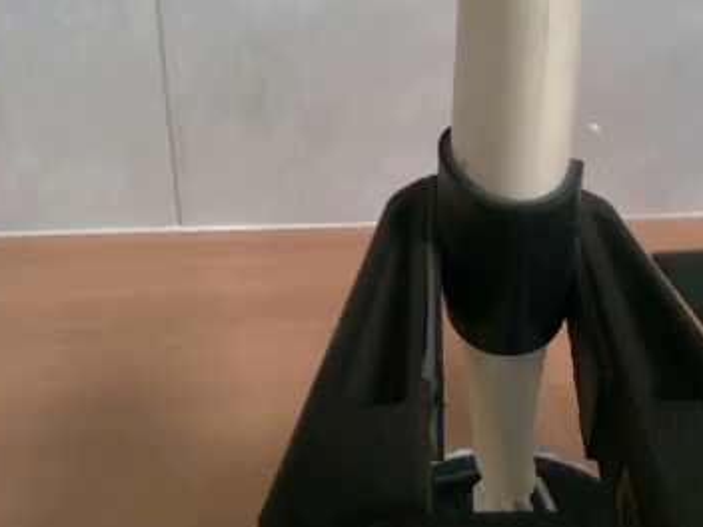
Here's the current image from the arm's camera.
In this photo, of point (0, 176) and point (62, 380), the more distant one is point (0, 176).
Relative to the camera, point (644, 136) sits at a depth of 69.0 cm.
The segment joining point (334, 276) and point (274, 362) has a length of 11.7 cm.
